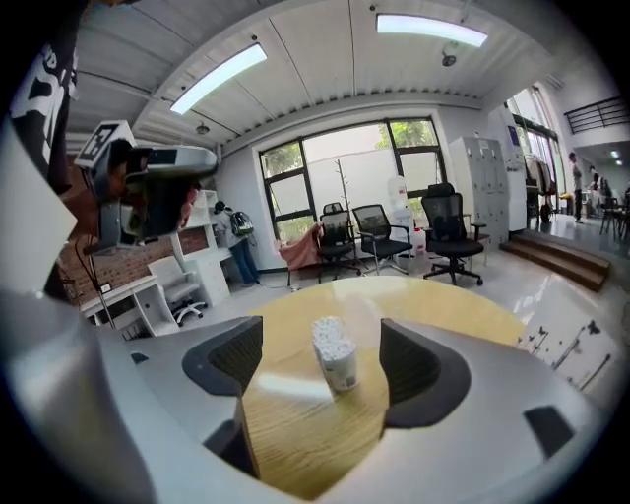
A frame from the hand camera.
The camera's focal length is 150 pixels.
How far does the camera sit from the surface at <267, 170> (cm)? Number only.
294.7
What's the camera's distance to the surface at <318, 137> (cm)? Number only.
259.8
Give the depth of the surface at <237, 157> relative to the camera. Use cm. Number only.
269.9
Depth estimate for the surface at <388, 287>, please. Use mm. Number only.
366
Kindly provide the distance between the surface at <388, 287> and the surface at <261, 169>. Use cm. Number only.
340.4
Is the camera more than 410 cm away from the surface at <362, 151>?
no
